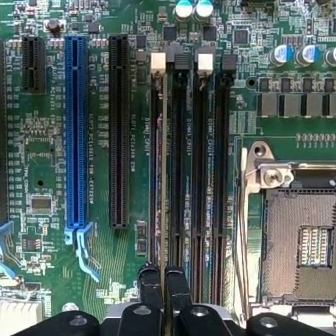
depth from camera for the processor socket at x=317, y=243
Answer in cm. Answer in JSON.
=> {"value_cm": 20.0}
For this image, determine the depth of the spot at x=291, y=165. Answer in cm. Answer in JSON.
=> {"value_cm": 19.2}
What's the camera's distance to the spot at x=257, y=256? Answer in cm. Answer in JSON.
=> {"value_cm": 19.8}
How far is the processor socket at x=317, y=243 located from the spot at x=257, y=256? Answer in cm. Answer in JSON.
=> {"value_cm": 3.0}
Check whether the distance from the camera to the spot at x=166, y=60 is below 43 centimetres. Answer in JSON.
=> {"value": true}
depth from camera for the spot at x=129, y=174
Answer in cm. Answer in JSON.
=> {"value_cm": 19.2}
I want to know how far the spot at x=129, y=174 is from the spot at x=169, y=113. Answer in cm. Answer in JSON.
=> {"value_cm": 3.5}
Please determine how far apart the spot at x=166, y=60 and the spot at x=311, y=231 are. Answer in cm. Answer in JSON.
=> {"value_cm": 10.8}
